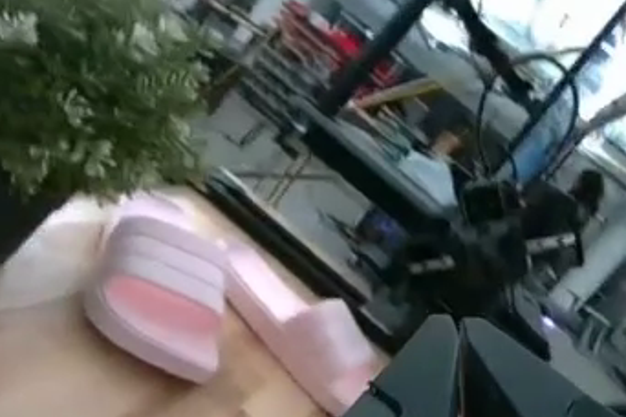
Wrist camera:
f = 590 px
Query: If the plant were pushed a little toward the right edge of the frame, would it get farther from the centre?
[a] yes [b] no
Result: [b]
Query: To find the plant in a copy of this photo rotated 180 degrees, should you look on the left or right?
[a] right [b] left
Result: [a]
Query: With image rows numbered from the top starting at zero, is the row number of the pink slide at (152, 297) larger than that of the plant?
[a] yes [b] no
Result: [a]
Query: Would the test x < width / 2 evaluate to true for the pink slide?
[a] yes [b] no
Result: [a]
Query: Turning the photo 90 degrees so its right edge becomes the bottom, would the pink slide be below or above the gripper?
[a] above [b] below
Result: [a]
